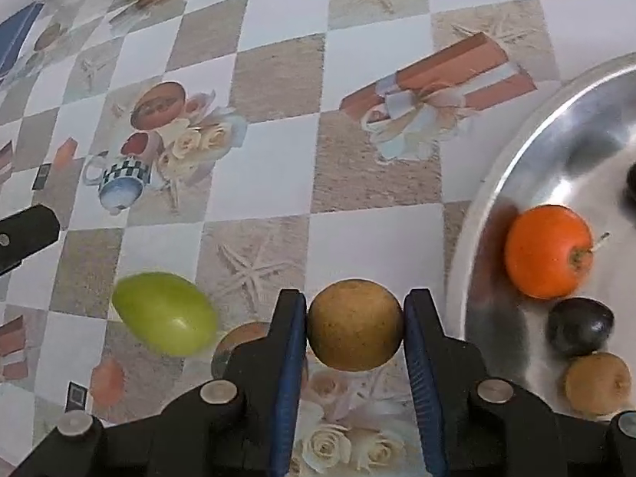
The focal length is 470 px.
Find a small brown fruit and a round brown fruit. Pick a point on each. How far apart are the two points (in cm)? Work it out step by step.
Small brown fruit: pixel (598, 383), depth ~ 14.0 cm
Round brown fruit: pixel (356, 324), depth ~ 11.1 cm
Offset across the image ~ 9.5 cm
Depth offset = 14.0 - 11.1 = 2.9 cm
Straight-line distance = sqrt(offset across the image**2 + depth offset**2) = sqrt(9.5**2 + 2.9**2) = 9.9 cm
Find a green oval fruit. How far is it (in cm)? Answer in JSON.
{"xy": [164, 312], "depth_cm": 20.0}
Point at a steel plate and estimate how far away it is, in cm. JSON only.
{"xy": [505, 153], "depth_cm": 18.0}
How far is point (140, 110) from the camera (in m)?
0.32
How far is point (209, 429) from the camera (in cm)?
6.8
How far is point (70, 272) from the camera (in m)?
0.28
